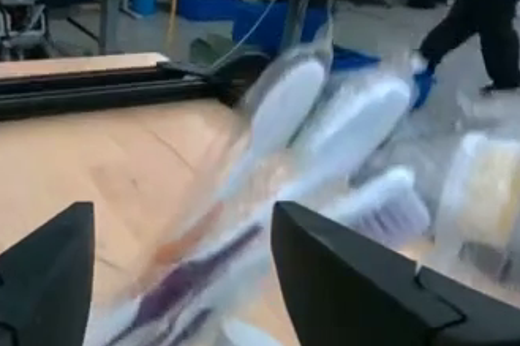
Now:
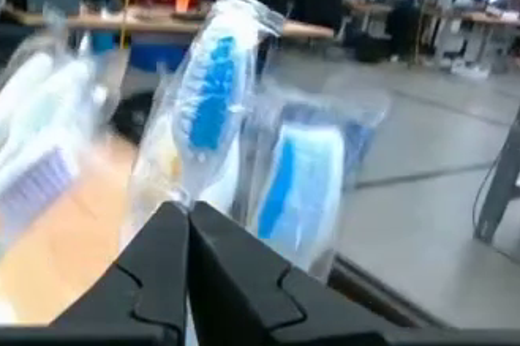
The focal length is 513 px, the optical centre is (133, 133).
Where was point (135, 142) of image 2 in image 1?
[233, 107]
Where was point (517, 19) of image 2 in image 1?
out of view
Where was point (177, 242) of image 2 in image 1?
on the gripper
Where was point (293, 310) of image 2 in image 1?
on the gripper
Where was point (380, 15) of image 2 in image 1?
out of view
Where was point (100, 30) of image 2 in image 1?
out of view
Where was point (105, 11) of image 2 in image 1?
out of view
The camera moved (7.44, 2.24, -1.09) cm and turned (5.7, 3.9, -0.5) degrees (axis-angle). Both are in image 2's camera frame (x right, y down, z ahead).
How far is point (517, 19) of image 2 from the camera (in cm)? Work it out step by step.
Same point in image 1: out of view, so can't triangulate
Estimated depth ~ 533.4 cm
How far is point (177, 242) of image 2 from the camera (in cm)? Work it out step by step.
Same point in image 1: it moves with the camera, so can't triangulate
Estimated depth ~ 8.3 cm
